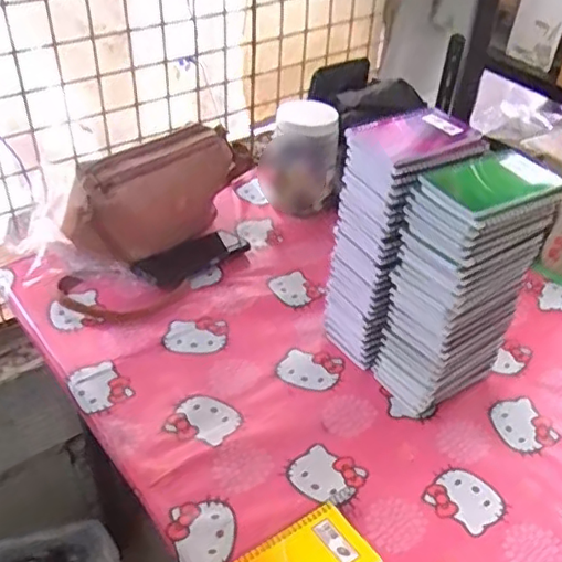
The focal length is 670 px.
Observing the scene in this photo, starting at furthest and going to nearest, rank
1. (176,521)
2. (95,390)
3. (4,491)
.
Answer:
(4,491) > (95,390) > (176,521)

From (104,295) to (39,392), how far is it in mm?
306

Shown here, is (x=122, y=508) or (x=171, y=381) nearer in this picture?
(x=171, y=381)

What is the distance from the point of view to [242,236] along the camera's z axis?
108.7cm

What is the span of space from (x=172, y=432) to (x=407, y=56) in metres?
0.935

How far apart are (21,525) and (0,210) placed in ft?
1.927

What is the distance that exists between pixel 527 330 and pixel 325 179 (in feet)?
1.318

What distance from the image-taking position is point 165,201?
986 millimetres

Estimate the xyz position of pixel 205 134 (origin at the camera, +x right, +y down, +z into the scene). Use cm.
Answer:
(-10.8, -21.0, 101.4)

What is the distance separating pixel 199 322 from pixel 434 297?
34.0 centimetres

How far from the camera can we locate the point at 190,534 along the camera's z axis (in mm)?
659

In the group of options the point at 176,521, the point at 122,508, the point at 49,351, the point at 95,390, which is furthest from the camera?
the point at 122,508

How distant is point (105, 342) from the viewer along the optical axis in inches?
34.76

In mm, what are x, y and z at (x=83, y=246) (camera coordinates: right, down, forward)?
(-276, -45, 964)

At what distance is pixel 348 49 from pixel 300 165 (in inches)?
12.08

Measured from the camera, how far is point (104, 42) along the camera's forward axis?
40.21 inches

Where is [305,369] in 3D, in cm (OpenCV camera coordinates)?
(3.2, 11.5, 85.2)

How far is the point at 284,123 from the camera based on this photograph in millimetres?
1083

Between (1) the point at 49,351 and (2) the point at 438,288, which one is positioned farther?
(1) the point at 49,351

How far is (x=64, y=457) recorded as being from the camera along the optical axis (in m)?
1.236

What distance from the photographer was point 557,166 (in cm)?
133.7

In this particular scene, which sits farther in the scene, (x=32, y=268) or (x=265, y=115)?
(x=265, y=115)

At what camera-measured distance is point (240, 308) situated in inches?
37.22
